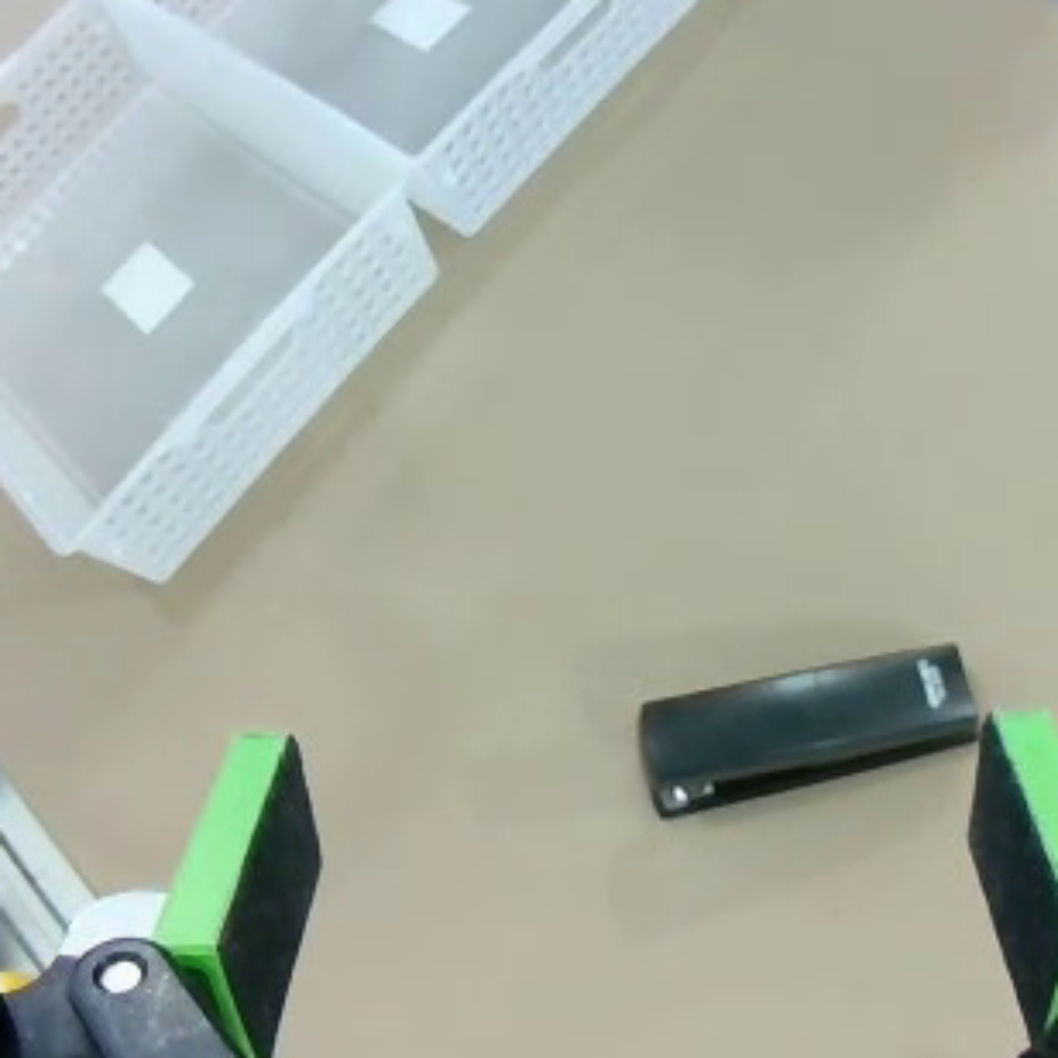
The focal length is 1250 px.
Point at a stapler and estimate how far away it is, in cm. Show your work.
Location: (812, 729)
Opposite edges: (640, 763), (970, 697)
Apparent size = sqrt((970 - 640)^2 + (763 - 697)^2) = 337 px
Real size ≈ 11.3 cm
Depth = focal length * real size / apparent size = 1250 * 11.3 / 337 = 41.9 cm
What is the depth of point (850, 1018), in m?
0.391
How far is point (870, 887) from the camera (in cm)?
41.1
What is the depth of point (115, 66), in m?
0.662
